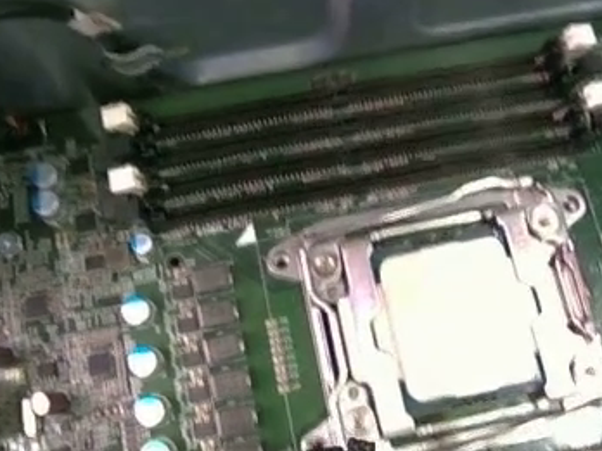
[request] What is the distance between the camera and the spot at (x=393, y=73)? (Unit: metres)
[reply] 0.228 m.
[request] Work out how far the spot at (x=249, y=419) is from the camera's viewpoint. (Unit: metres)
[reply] 0.193 m.
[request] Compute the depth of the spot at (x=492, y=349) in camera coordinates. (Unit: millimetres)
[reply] 199 mm.
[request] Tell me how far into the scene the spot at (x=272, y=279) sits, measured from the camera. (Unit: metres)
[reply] 0.211 m.
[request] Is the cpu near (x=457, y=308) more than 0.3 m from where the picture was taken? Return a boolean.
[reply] False
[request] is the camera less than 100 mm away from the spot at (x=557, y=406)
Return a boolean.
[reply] False
